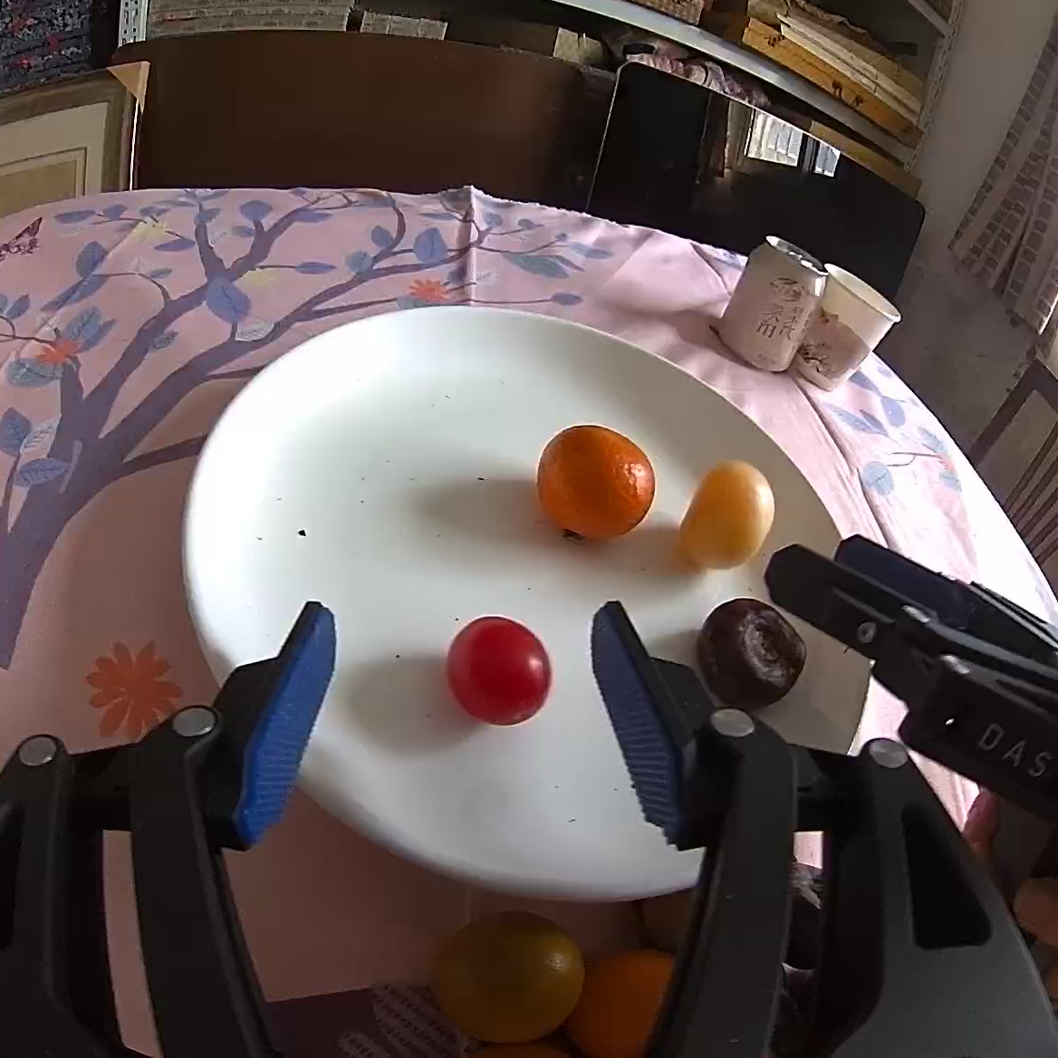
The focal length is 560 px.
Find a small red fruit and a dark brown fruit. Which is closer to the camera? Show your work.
Small red fruit: pixel (496, 658), depth: about 13.8 cm
Dark brown fruit: pixel (748, 647), depth: about 16.0 cm
Depths: 13.8 < 16.0
Closer: small red fruit
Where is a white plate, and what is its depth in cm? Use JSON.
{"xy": [366, 479], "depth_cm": 21.1}
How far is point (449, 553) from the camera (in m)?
0.197
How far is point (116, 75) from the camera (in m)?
0.641
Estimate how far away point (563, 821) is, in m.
0.129
